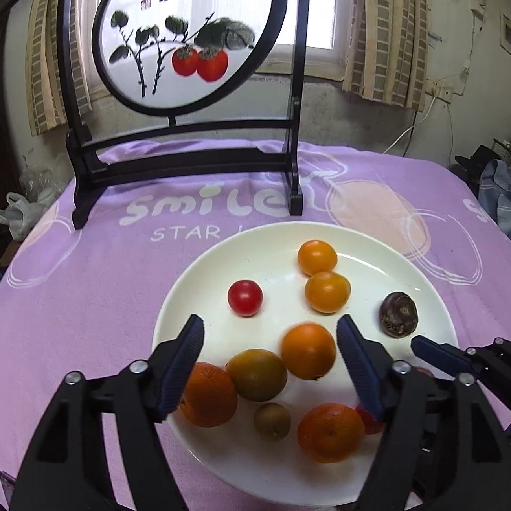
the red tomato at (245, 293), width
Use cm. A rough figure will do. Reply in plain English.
The physical width of the red tomato at (245, 293) comes out to 3 cm.
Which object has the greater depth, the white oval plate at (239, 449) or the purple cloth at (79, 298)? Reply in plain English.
Seen from the camera, of the white oval plate at (239, 449) and the purple cloth at (79, 298) the further one is the purple cloth.
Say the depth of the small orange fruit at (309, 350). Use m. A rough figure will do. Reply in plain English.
Seen from the camera, the small orange fruit at (309, 350) lies at a depth of 0.14 m.
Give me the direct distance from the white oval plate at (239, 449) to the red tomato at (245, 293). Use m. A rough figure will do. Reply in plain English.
A straight line from the white oval plate at (239, 449) to the red tomato at (245, 293) would be 0.12 m long.
